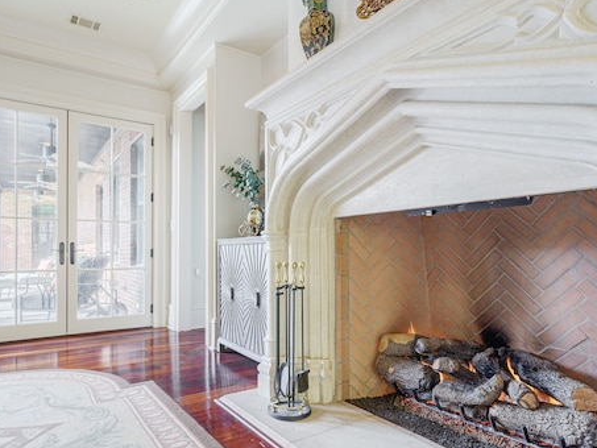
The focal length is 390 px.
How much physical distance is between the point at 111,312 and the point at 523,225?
3.85m

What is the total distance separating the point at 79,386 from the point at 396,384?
1.92m

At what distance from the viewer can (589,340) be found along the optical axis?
1622 mm

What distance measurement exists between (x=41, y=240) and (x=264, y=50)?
2.85 metres

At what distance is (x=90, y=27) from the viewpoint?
3.52m

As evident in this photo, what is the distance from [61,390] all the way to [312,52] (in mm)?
2447

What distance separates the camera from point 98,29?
357cm

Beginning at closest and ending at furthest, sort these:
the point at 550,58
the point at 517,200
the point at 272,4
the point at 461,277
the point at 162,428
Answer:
the point at 550,58, the point at 517,200, the point at 162,428, the point at 461,277, the point at 272,4

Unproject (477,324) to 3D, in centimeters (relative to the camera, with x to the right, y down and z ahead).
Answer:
(93, 53, 207)

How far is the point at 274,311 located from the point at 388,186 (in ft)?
3.13

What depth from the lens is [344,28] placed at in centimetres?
200

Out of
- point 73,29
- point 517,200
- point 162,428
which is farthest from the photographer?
point 73,29

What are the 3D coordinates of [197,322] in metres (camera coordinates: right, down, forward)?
(-1.13, 1.09, 4.11)

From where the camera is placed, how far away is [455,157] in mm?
1576

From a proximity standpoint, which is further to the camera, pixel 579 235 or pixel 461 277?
pixel 461 277

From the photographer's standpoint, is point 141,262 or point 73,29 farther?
point 141,262

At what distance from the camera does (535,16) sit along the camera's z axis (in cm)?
121

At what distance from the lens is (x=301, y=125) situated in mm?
2101

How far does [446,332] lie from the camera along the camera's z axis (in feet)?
7.35

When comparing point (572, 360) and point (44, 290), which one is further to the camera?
point (44, 290)

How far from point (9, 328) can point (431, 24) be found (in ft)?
13.6

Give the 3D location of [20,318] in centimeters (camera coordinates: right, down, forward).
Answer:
(-271, 92, 351)

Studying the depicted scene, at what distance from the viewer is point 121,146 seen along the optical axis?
4149mm
